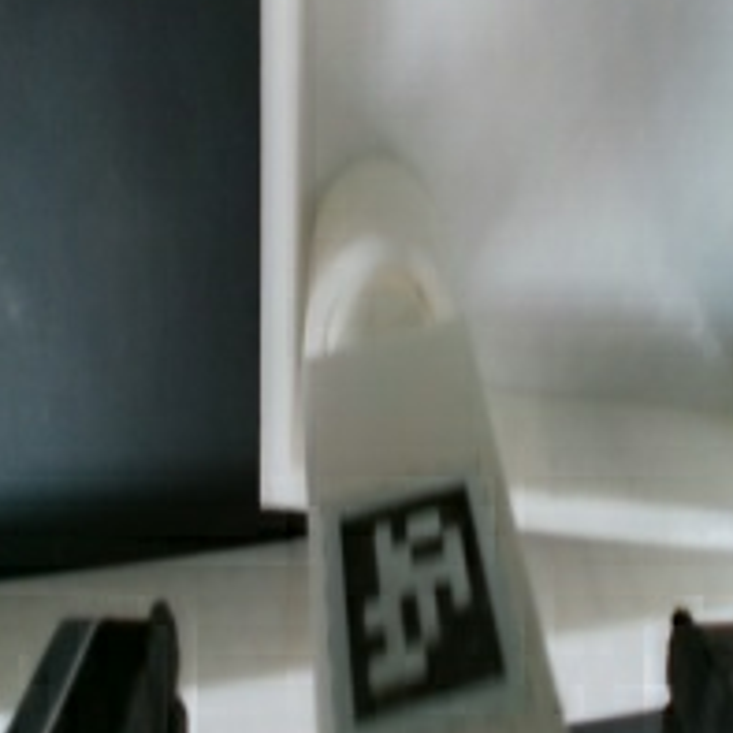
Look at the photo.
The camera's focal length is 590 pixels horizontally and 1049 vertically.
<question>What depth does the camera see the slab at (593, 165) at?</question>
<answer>5.7 in</answer>
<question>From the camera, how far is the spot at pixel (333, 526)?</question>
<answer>3.6 in</answer>
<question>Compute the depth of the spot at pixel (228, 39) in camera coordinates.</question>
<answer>5.3 in</answer>
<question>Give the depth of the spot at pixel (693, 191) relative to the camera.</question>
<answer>5.8 in</answer>
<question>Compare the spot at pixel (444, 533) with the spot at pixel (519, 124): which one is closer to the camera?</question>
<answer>The spot at pixel (444, 533)</answer>
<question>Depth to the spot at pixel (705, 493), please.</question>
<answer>5.7 in</answer>
